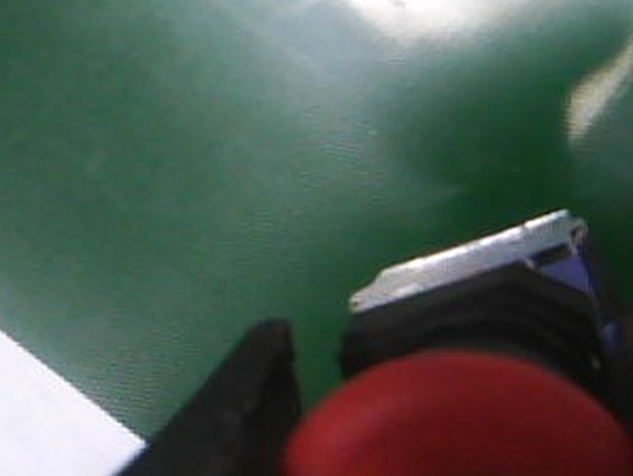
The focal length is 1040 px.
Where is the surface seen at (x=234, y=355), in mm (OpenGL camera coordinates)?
(-8, -11, -108)

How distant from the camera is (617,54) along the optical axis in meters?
0.194

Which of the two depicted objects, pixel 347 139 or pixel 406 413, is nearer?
pixel 406 413

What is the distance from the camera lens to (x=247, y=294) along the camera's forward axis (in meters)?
0.214

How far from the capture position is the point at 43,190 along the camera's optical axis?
21.8cm

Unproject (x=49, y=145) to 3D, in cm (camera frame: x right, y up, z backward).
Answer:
(-5.2, 1.9, -21.6)

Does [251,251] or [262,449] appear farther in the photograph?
[251,251]

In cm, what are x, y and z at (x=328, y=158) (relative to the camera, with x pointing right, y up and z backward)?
(0.2, 1.6, -20.7)

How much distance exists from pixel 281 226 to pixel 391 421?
0.400 ft

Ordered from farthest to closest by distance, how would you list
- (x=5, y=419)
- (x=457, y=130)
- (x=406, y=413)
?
(x=5, y=419), (x=457, y=130), (x=406, y=413)

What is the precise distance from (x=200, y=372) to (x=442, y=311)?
0.357 ft

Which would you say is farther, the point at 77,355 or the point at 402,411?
the point at 77,355

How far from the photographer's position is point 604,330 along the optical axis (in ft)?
0.379

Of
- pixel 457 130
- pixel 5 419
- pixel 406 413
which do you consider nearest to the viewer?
pixel 406 413

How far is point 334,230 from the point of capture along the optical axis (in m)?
0.209

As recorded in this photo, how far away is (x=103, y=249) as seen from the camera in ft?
0.713

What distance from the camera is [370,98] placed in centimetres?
20.4

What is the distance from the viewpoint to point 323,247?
0.689ft

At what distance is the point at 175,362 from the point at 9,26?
0.244ft

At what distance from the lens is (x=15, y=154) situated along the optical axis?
21.8 cm

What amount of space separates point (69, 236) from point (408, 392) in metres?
0.139

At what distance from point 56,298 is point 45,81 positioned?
0.043m

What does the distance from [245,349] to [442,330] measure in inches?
0.84
